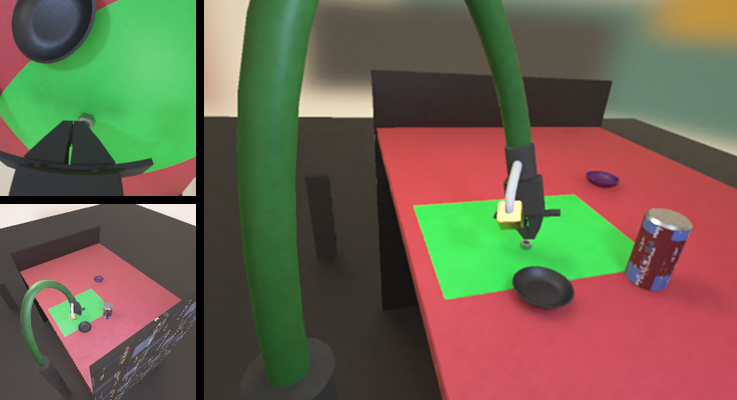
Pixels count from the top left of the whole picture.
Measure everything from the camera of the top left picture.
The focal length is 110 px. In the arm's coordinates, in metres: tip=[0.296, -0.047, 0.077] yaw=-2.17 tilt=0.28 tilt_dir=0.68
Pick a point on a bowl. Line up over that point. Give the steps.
Bowl: pixel (53, 20)
Spot straight below the gripper: (83, 103)
Gap right in the image ≈ -0.032 m
Gap up in the image ≈ 0.091 m
Image right, in the arm's axes = (cos(yaw), sin(yaw)) = (cos(-2.17), sin(-2.17)) = (-0.564, -0.826)
Image up, in the arm's axes = (-sin(yaw), cos(yaw)) = (0.826, -0.564)
Move = gap right × image right + gap up × image up = -0.032 × (-0.564, -0.826) + 0.091 × (0.826, -0.564) = (0.093, -0.025) m
Goal = tip + move = (0.296, -0.047) + (0.093, -0.025) = (0.389, -0.072) m
Length of the move = √(0.093² + (-0.025)²) = 0.096 m
Lined up before moving (within 0.02 m)? 0.096 ≥ 0.02, so no
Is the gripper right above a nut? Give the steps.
Nut: pixel (88, 118)
Spot straight below the gripper: (83, 103)
Gap right in the image ≈ 0.008 m
Gap up in the image ≈ -0.014 m
Image right, in the arm's axes = (cos(yaw), sin(yaw)) = (cos(-2.17), sin(-2.17)) = (-0.564, -0.826)
Image up, in the arm's axes = (-sin(yaw), cos(yaw)) = (0.826, -0.564)
Move = gap right × image right + gap up × image up = 0.008 × (-0.564, -0.826) + (-0.014) × (0.826, -0.564) = (-0.016, 0.001) m
Goal = tip + move = (0.296, -0.047) + (-0.016, 0.001) = (0.280, -0.046) m
Length of the move = √((-0.016)² + 0.001²) = 0.016 m
Lined up (within 0.02 m)? 0.016 < 0.02, so yes
